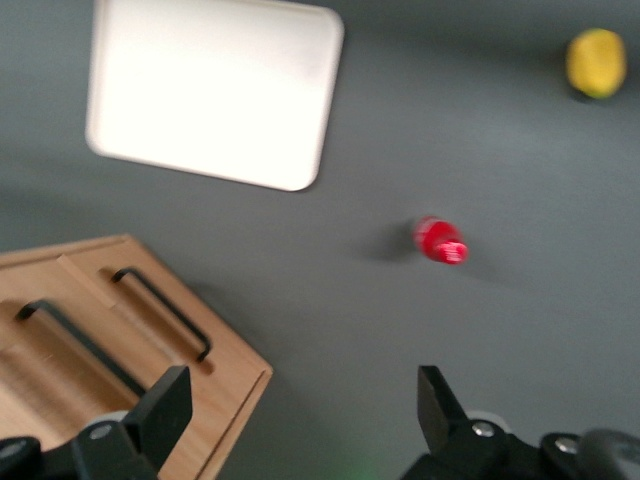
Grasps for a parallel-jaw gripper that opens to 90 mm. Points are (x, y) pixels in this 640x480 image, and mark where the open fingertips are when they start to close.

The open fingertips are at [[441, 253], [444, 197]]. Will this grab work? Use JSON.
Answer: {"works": false, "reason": "finger_hits_object"}

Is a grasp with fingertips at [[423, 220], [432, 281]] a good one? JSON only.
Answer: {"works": false, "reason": "slips"}

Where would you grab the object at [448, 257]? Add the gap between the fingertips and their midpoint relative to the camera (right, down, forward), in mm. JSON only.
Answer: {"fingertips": [[444, 220], [445, 276]], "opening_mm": 67, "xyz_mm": [142, 10, 456]}

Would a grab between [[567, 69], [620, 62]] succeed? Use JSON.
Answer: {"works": true}

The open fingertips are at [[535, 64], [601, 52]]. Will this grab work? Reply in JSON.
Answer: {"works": false, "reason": "finger_hits_object"}

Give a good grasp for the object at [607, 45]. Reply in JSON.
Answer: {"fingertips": [[560, 73], [628, 58]]}

